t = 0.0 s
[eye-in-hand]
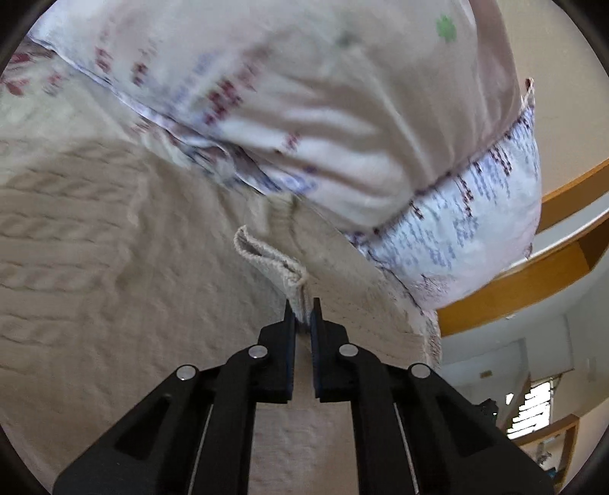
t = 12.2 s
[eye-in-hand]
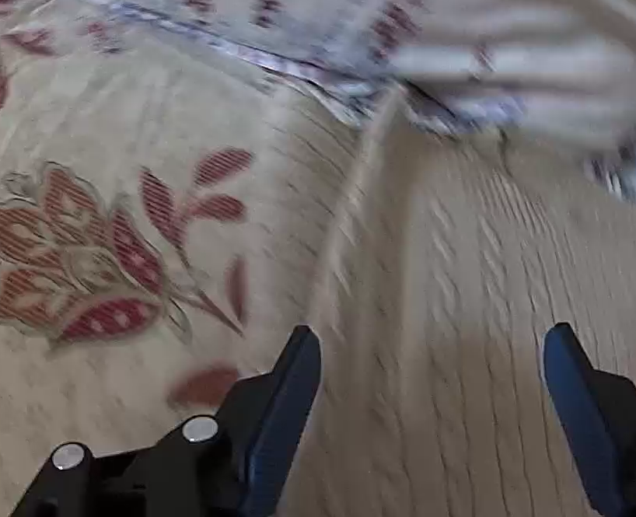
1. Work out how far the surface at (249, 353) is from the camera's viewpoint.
I'd say 16.6cm.
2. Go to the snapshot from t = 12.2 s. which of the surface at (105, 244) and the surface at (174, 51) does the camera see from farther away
The surface at (174, 51) lies farther out.
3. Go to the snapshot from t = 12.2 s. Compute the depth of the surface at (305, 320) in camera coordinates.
Roughly 17.4cm from the viewpoint.
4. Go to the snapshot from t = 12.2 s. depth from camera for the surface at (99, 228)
17.0cm from the camera.
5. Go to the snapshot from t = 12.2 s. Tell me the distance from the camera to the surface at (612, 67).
About 24.8cm from the camera.
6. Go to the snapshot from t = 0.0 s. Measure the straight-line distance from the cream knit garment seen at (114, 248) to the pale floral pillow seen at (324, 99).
About 14.9cm, straight-line.
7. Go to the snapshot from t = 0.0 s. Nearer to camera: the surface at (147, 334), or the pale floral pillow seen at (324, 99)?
The surface at (147, 334), I think.
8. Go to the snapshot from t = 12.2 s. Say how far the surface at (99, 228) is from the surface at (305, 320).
Looks like 8.6cm.
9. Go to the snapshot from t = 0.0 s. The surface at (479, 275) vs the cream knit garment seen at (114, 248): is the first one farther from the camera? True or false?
True
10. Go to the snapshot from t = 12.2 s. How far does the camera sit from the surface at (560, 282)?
Roughly 25.1cm from the viewpoint.
